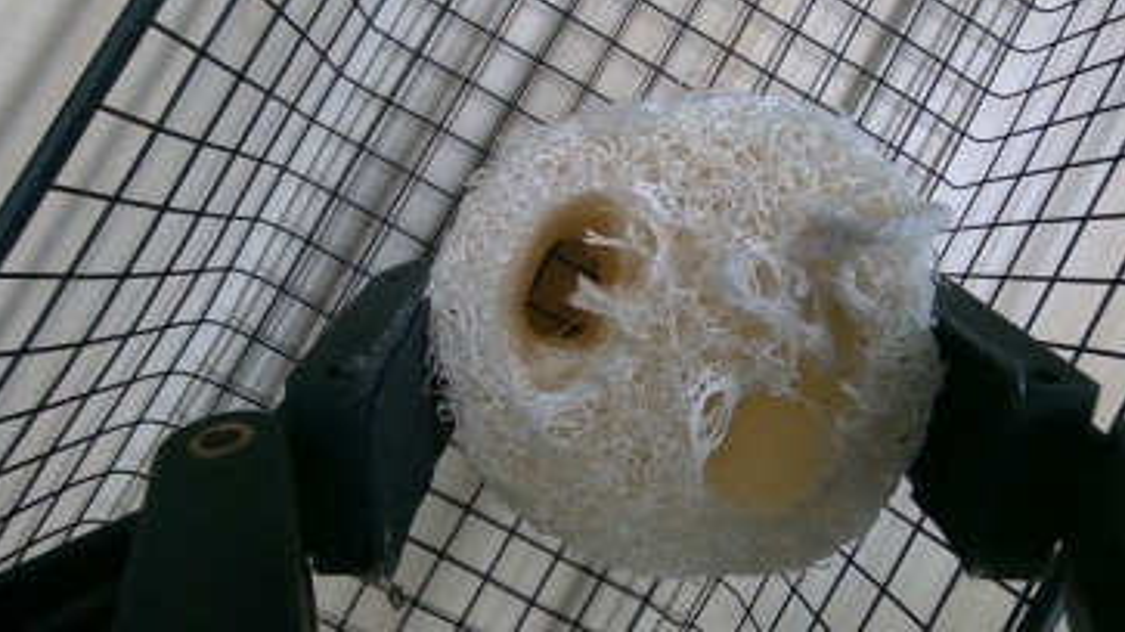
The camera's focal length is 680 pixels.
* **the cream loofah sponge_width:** 6 cm.
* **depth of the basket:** 16 cm.
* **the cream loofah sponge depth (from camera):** 8 cm.
